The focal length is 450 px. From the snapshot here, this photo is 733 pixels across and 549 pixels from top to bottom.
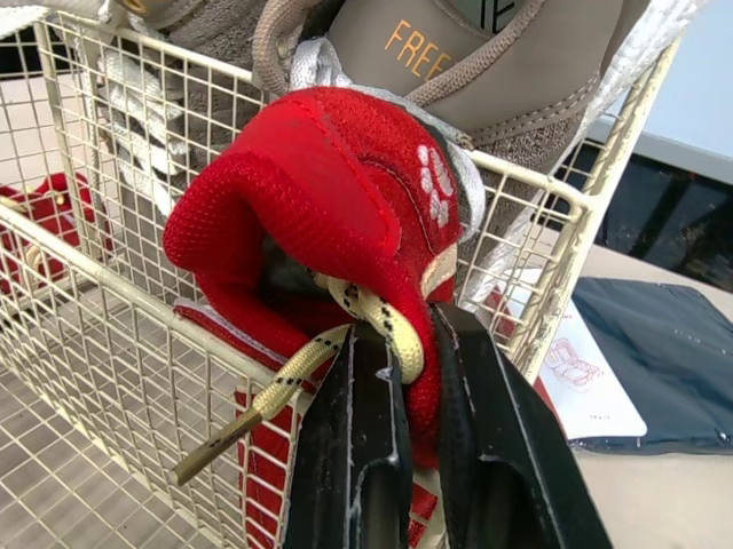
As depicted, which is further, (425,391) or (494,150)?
(494,150)

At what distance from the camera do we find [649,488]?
0.843 feet

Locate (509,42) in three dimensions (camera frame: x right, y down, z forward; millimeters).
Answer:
(36, -60, 112)

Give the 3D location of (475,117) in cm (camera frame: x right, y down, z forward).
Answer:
(3.1, -4.6, 12.6)

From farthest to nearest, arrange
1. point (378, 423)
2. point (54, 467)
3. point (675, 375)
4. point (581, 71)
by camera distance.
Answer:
point (675, 375), point (54, 467), point (581, 71), point (378, 423)

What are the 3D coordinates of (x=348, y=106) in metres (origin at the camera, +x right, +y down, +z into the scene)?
(-0.003, -0.034, 0.088)

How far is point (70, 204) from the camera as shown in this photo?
0.28 metres

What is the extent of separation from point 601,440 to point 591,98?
8.99 inches

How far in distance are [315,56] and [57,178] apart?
0.23m

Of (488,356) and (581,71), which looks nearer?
(488,356)

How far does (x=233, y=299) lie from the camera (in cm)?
9.6

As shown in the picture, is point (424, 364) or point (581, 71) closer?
point (424, 364)

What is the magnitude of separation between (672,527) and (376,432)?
26.8 cm

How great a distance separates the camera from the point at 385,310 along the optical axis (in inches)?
3.10

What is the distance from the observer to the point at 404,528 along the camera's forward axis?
6.3 centimetres

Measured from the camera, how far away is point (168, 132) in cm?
18.1

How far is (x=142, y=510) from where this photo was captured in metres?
0.20

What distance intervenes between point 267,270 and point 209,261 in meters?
0.02

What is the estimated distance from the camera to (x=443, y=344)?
78 millimetres

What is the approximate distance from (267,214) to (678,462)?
1.045 ft

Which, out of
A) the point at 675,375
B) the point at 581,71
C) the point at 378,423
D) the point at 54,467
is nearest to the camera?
the point at 378,423

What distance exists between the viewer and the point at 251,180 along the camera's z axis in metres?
0.07
